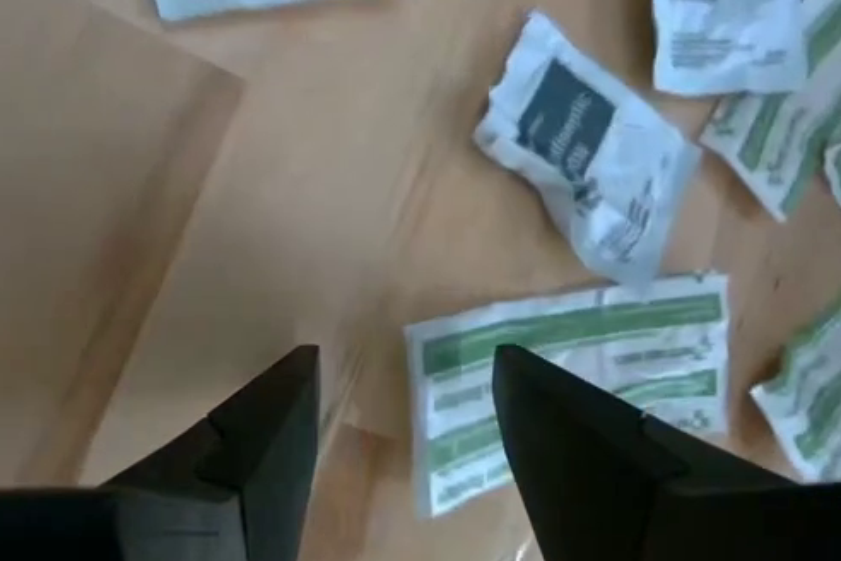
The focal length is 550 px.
jaw alignment to the crumpled white square packet seen at (583, 142) - right: 4.1 centimeters, up: 3.8 centimeters
measured fingertip distance to the green-striped strip packet seen at (617, 324) - 5.4 centimeters
forward end effector travel left to the crumpled white square packet seen at (583, 142) - 3.4 centimeters
